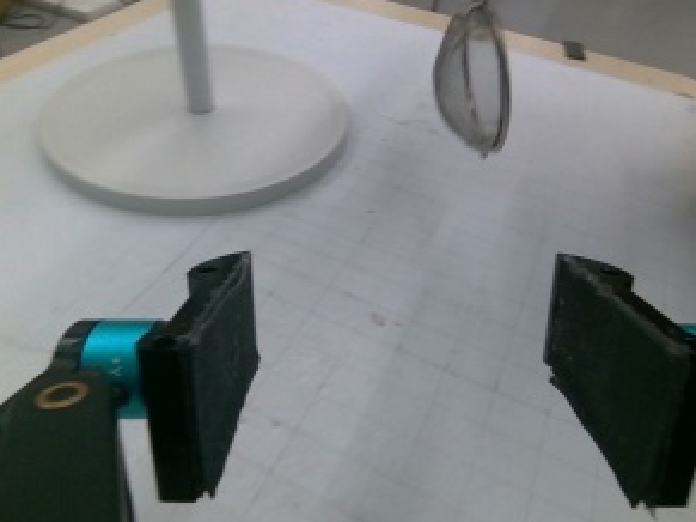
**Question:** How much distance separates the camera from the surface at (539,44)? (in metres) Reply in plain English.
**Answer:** Relative to the camera, the surface at (539,44) sits at a depth of 0.568 m.

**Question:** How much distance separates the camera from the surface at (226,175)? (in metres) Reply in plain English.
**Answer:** Relative to the camera, the surface at (226,175) sits at a depth of 0.316 m.

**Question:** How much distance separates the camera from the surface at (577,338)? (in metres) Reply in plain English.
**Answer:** Relative to the camera, the surface at (577,338) sits at a depth of 0.093 m.

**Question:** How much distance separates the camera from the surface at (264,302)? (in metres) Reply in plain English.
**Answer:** Relative to the camera, the surface at (264,302) sits at a depth of 0.262 m.

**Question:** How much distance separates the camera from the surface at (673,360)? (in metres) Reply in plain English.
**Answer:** Relative to the camera, the surface at (673,360) sits at a depth of 0.069 m.

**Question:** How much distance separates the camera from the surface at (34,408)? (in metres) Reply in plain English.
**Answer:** Relative to the camera, the surface at (34,408) sits at a depth of 0.062 m.

